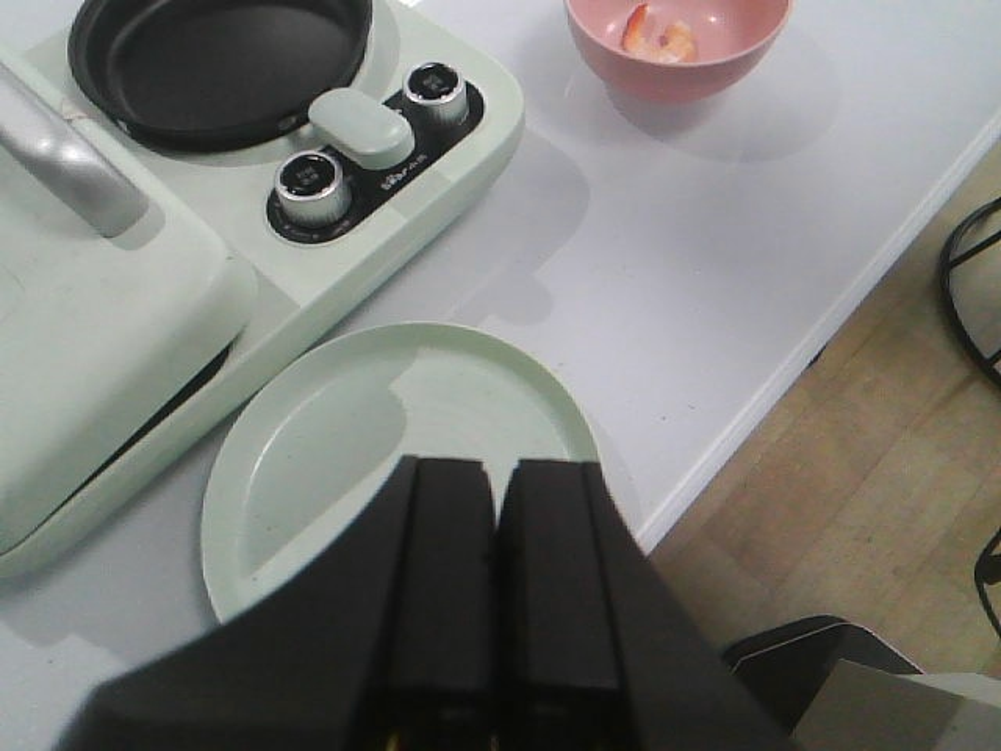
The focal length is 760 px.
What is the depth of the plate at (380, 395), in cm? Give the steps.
True span ≈ 17.2 cm
Opposite edges: (204, 510), (545, 370)
Span in pixels = √((545 - 204)² + (510 - 370)²) = 369 px
Depth = focal length · true span / span in pixels = 760 · 17.2 / 369 = 35.4 cm
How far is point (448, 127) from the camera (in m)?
0.403
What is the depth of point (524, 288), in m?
0.428
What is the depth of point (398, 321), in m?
0.420
